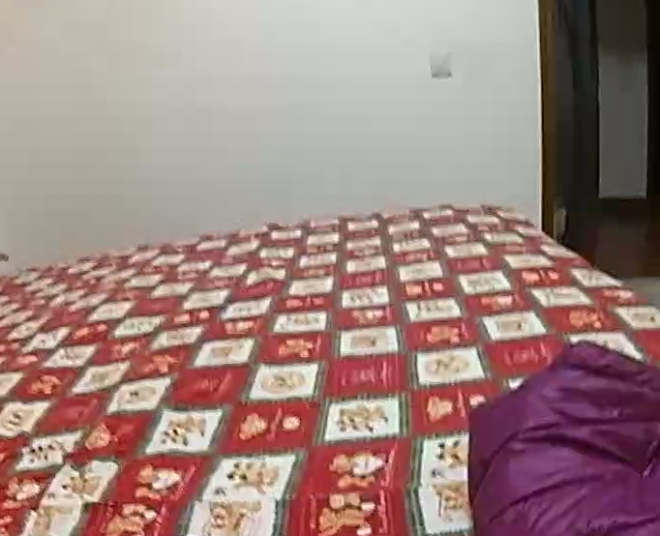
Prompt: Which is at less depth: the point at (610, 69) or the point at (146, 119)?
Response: point at (146, 119)

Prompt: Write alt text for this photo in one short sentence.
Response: A red and white checked cover with cartoon animals is spread out in a room with a plain pale wall.

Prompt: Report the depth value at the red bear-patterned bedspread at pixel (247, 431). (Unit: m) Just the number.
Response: 0.57

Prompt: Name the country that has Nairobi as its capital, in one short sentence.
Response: Nairobi is the capital of Kenya.

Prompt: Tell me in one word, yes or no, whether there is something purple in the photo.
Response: Yes

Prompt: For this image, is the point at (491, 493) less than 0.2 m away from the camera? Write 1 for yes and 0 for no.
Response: 0

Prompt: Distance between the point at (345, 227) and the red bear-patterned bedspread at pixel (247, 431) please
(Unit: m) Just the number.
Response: 0.92

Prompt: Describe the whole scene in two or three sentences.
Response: A large surface that looks like a bed is covered with a red and white checked fabric printed with cartoon animals. A shiny purple quilted item lies at the lower right. Behind them are a plain pale wall with a small square plate on it and, on the right, a dark doorway.

